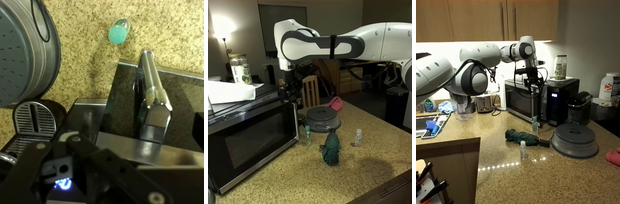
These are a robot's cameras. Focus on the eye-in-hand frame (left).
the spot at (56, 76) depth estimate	43.8cm
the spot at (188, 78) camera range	37.8cm
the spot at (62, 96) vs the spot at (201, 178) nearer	the spot at (201, 178)
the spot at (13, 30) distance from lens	32.7cm
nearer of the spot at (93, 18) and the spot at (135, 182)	the spot at (135, 182)
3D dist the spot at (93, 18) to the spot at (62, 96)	17.5cm
